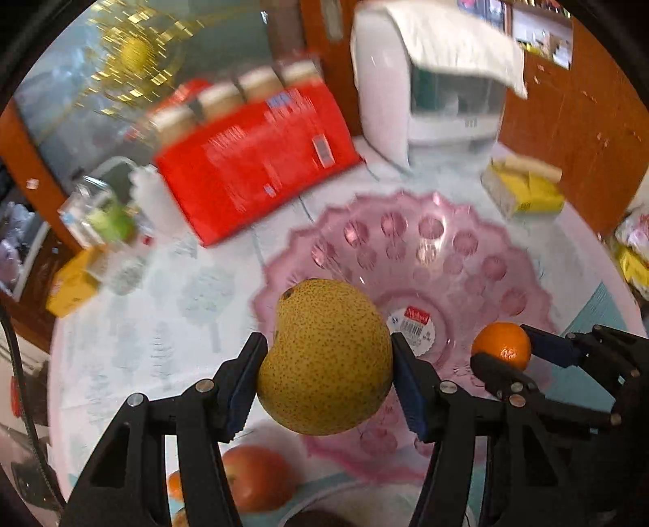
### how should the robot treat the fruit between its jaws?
grip gently so it doesn't bruise

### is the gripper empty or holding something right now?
holding a pear

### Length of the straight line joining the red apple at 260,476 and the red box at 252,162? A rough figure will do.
13 inches

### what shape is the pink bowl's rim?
round with scalloped edges

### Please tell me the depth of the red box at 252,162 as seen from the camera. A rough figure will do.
11 inches

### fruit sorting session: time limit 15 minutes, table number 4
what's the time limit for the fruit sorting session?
the time limit is 15 minutes.

